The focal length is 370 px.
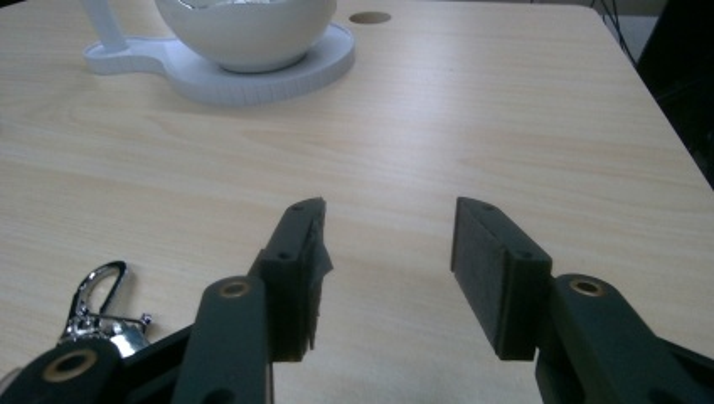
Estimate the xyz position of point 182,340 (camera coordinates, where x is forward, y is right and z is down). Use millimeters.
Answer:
(63, -30, 24)

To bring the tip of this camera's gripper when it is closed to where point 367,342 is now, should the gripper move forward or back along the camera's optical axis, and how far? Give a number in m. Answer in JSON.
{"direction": "forward", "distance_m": 0.024}

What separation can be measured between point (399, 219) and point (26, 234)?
0.20m

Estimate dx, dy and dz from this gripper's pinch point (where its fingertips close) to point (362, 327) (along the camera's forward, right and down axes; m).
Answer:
(0.029, -0.006, 0.042)

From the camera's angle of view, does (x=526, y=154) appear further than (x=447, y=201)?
Yes

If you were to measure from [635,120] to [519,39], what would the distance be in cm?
16.3

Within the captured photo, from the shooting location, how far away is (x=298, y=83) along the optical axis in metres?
0.28

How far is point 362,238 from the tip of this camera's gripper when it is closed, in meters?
0.06

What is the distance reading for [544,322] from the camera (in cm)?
6.9

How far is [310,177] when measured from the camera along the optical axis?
0.21 meters

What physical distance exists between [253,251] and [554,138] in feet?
0.63

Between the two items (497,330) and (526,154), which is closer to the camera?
(497,330)

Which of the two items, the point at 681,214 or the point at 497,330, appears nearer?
the point at 497,330

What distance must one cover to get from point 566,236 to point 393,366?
102 mm

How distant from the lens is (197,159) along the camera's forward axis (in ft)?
0.78

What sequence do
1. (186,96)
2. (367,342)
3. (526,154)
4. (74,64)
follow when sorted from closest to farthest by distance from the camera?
(367,342)
(526,154)
(186,96)
(74,64)

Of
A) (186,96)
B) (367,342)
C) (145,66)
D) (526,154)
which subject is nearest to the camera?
(367,342)

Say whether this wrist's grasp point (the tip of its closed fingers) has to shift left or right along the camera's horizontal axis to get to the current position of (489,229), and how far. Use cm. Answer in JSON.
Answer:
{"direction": "right", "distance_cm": 2.0}

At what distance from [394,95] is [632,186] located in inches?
6.55

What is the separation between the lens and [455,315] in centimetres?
14.2

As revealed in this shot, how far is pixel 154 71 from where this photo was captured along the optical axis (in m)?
0.34

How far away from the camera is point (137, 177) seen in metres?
0.23

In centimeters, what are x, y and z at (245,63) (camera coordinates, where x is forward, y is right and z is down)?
(27.0, -8.2, -10.3)

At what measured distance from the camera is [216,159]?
236mm

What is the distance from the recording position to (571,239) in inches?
6.55

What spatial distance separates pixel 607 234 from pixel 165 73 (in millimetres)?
347

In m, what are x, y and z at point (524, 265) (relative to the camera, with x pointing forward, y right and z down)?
(0.069, 0.032, 0.012)
